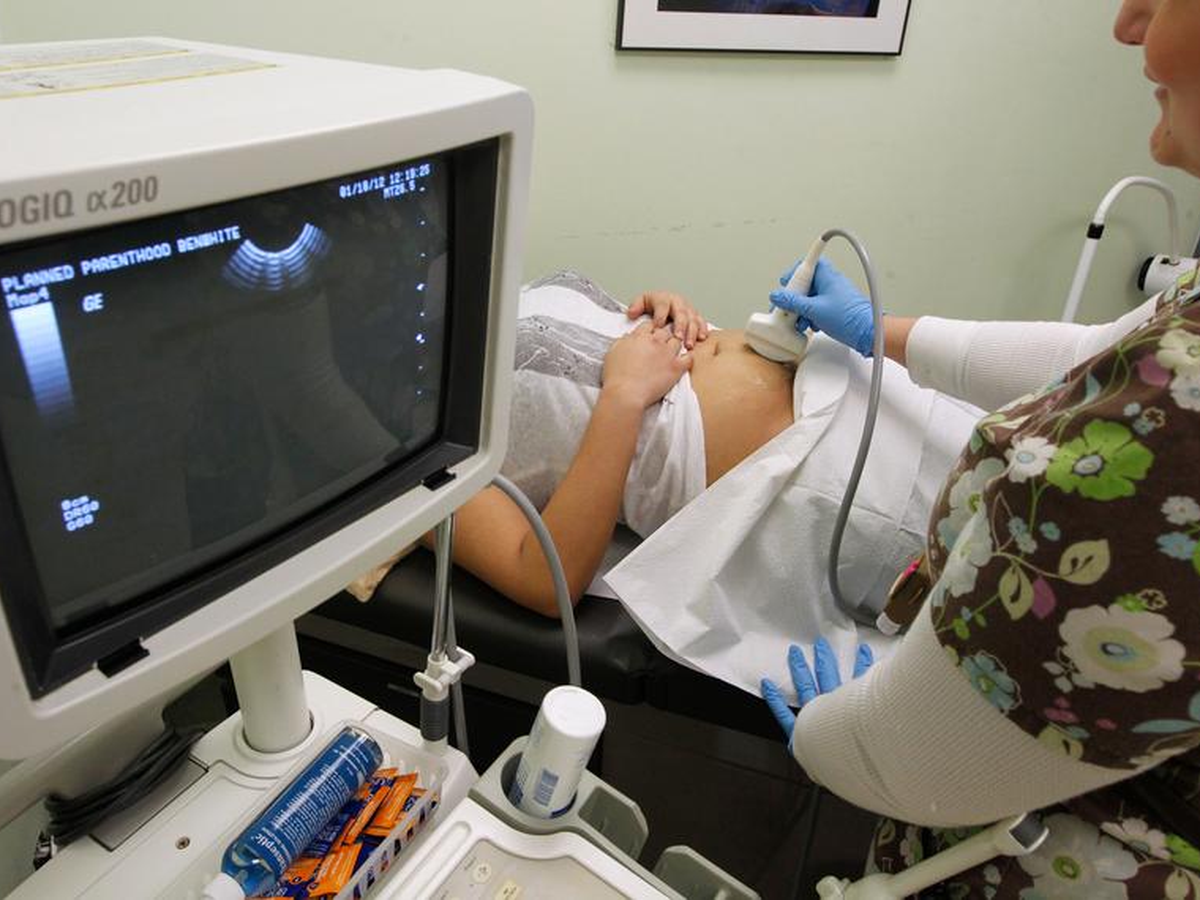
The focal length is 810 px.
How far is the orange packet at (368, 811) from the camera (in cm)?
64.0
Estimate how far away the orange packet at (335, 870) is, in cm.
59.3
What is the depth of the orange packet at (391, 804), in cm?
65.0
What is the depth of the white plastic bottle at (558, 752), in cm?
64.5
